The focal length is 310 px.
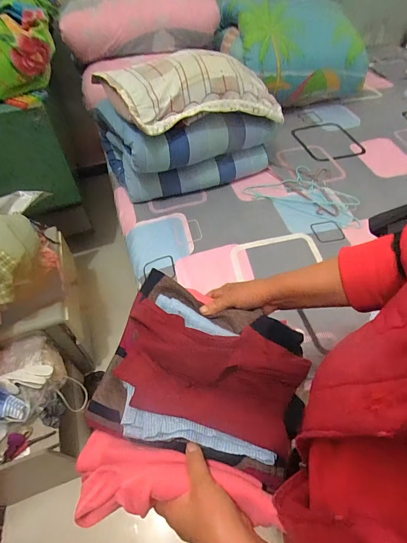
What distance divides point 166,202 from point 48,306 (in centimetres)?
56.5

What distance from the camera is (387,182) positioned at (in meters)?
1.223

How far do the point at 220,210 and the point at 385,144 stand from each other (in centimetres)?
88.8

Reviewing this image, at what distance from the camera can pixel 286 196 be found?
1.238 metres

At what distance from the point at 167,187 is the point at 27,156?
0.555 metres

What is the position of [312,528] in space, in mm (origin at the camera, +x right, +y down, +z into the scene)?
(71, 168, 211)

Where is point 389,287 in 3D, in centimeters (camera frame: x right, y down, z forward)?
(24.5, 2.1, 41.4)

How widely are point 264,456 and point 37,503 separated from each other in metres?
1.114

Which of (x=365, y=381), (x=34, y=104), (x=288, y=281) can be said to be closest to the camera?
(x=365, y=381)

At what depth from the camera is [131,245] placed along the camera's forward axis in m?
1.091

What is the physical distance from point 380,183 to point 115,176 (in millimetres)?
1090

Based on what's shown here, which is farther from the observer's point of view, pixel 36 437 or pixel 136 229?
pixel 136 229

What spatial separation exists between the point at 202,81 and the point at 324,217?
25.35 inches

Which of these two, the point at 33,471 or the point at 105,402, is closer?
the point at 105,402

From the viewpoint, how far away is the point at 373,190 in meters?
1.211

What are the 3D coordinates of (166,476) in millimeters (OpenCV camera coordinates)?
(-43, 237, 366)

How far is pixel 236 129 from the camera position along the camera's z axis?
109.8 centimetres

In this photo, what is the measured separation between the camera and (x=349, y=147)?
144.3 cm

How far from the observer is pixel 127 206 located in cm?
125.2

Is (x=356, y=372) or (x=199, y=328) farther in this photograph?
(x=199, y=328)

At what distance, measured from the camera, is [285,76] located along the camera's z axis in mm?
1343

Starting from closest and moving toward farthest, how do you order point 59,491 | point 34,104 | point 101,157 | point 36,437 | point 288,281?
point 288,281
point 36,437
point 34,104
point 59,491
point 101,157

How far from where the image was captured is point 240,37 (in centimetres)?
140.2
